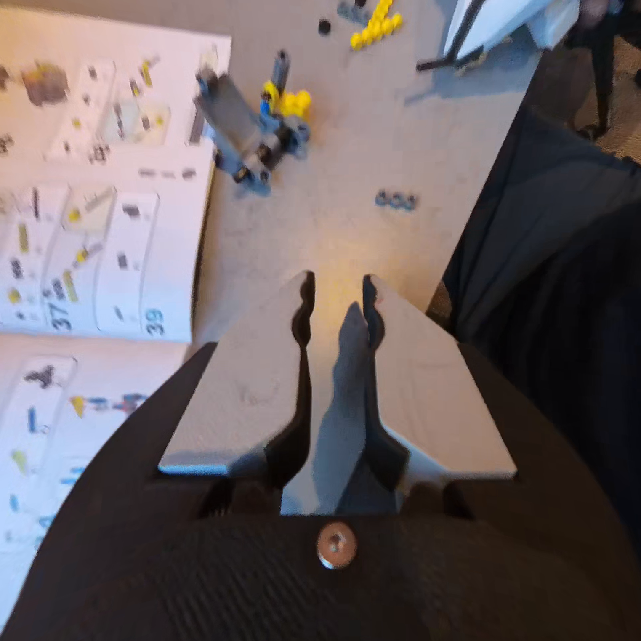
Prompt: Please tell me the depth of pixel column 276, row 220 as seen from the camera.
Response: 179 mm

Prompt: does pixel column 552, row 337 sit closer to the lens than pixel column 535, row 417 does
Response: no

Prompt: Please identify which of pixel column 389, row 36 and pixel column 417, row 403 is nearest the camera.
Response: pixel column 417, row 403

